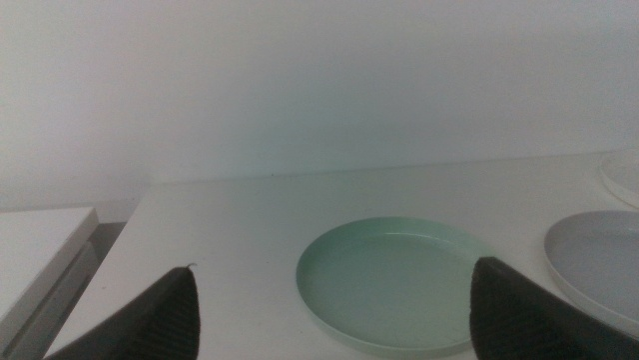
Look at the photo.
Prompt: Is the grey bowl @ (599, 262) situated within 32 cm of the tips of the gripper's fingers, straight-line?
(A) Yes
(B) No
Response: B

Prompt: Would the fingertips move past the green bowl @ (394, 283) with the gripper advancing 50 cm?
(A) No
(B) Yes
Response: B

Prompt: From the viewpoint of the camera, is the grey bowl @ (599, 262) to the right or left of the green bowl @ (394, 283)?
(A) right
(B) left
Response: A

